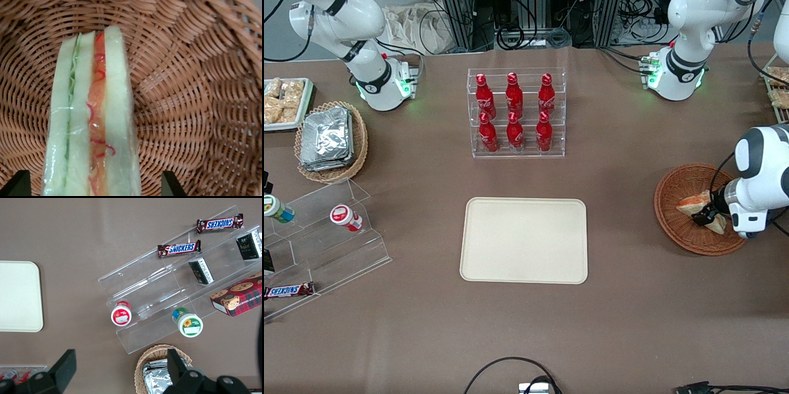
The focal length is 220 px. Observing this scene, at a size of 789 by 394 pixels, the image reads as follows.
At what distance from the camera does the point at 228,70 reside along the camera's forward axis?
16.3 cm

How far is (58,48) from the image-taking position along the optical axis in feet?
0.610

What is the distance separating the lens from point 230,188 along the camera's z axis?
0.617ft

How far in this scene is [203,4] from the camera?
13.6 centimetres

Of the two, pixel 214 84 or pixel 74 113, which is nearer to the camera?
pixel 74 113

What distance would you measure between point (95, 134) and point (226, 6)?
0.103 meters

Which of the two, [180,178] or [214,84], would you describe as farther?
[180,178]

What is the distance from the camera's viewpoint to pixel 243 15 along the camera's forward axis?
13.3 centimetres

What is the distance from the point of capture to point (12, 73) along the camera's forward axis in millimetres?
194

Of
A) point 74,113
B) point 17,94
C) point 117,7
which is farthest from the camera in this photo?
point 17,94

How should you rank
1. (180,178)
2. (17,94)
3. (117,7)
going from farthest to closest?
(180,178), (17,94), (117,7)

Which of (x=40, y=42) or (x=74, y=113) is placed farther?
(x=40, y=42)

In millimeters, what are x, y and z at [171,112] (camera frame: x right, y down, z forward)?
(34, 12, 195)

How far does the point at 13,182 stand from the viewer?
123 millimetres

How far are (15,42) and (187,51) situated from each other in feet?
0.475

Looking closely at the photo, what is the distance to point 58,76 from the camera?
148 mm

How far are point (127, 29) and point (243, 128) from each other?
0.386ft

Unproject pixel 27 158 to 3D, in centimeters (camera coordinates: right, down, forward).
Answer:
(-10.7, 6.3, 22.2)

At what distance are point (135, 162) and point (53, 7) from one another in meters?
0.135

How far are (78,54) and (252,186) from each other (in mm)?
160

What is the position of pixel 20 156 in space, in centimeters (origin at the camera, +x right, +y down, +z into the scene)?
(-11.4, 6.1, 22.2)

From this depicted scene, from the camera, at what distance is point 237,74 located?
159 millimetres
